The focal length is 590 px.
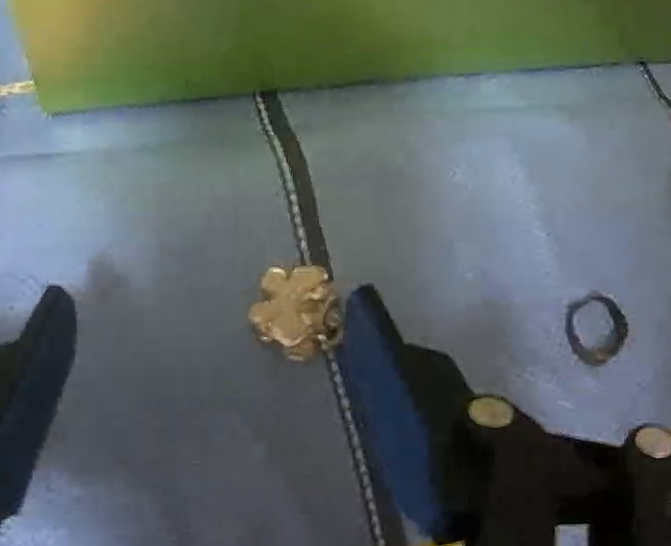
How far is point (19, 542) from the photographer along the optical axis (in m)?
0.114

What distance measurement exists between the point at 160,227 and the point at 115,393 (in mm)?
47

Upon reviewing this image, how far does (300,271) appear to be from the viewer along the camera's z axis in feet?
0.505

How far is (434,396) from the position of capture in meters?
0.091

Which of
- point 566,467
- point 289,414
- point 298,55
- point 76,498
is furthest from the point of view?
point 298,55

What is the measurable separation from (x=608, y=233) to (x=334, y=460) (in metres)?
0.114

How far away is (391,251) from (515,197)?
48 mm

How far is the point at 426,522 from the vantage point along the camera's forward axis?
0.252ft

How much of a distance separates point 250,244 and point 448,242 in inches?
2.26

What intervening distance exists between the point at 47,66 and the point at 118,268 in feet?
0.199

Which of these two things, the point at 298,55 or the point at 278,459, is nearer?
the point at 278,459

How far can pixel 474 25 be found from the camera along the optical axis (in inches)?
6.85

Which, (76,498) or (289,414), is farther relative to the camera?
(289,414)

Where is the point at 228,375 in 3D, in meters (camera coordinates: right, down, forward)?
(-0.025, 0.026, 0.143)

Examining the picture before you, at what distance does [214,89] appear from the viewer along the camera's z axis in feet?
0.559

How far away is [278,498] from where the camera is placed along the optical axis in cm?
13.4

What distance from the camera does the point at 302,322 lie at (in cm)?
14.9

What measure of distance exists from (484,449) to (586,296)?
10.6 centimetres

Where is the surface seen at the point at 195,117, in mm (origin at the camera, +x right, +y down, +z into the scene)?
(-42, -47, 171)

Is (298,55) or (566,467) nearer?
(566,467)

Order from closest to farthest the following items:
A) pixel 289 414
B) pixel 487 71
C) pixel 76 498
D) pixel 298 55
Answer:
pixel 76 498
pixel 289 414
pixel 298 55
pixel 487 71

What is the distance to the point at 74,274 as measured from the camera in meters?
0.143

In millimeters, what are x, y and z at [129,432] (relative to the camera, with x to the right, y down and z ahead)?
(-47, 40, 132)
